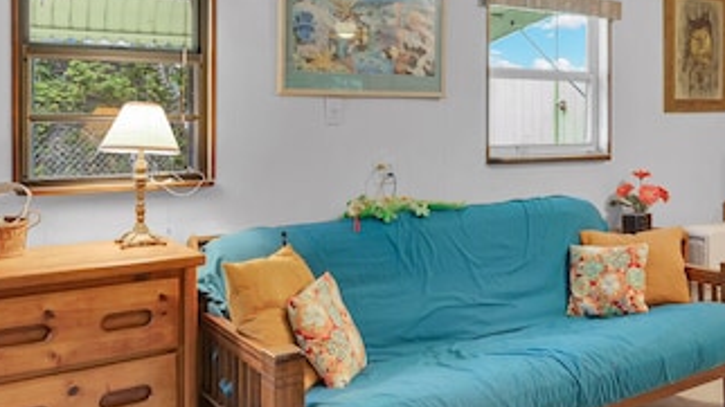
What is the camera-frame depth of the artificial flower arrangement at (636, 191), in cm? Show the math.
Edges: (614, 206), (650, 171)
Physical size across the view ≈ 29.5 cm
Apparent size = sqrt((650 - 614)^2 + (206 - 171)^2) = 50 px
Focal length ≈ 770 px
Distance = focal length * physical size / apparent size = 770 * 29.5 / 50 = 454.3 cm
